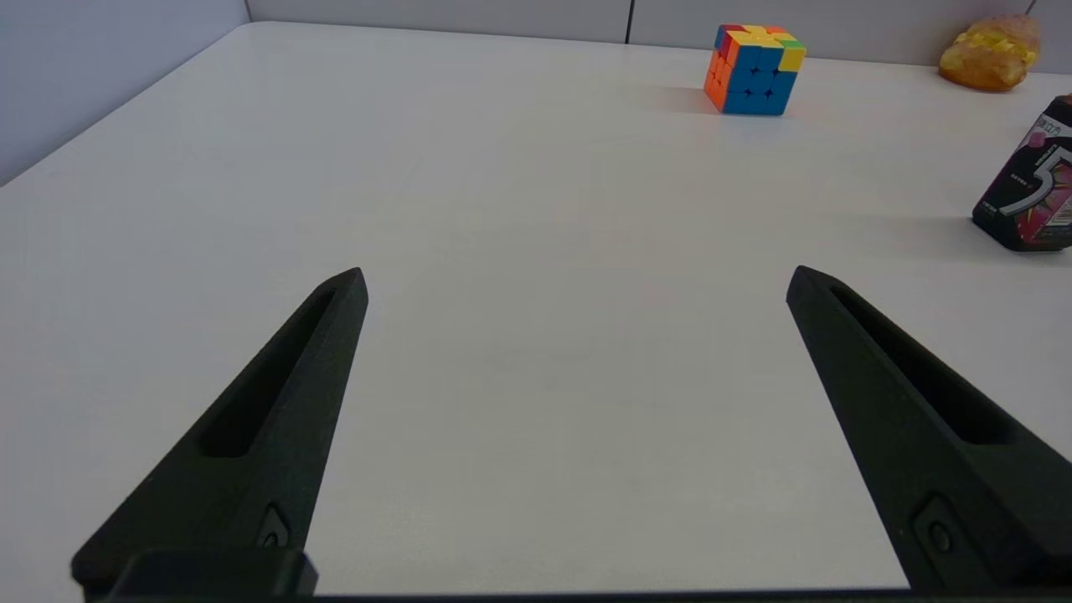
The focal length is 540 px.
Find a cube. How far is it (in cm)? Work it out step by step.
Location: (757, 55)
Opposite edges: (711, 60), (795, 81)
Apparent span = √((795 - 711)² + (81 - 60)²) = 87 px
Physical span ≈ 7.1 cm
Depth = focal length · physical span / apparent span = 540 · 7.1 / 87 = 44.1 cm
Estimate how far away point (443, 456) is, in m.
0.201
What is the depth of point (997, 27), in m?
0.525
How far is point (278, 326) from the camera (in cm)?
24.6
